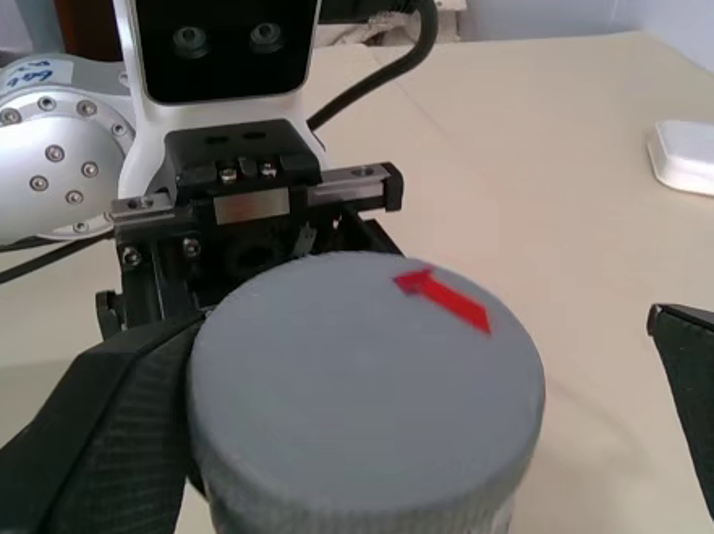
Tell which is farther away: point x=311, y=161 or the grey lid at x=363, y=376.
Point x=311, y=161 is the farther one.
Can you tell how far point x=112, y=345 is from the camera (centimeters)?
Point x=112, y=345 sits about 7.7 cm away.
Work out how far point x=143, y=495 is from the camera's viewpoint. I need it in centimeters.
Point x=143, y=495 sits about 7.2 cm away.
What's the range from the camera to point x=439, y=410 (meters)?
Close to 0.081 m.
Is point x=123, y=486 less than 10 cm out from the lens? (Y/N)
Y
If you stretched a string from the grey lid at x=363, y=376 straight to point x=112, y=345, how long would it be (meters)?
I get 0.031 m.
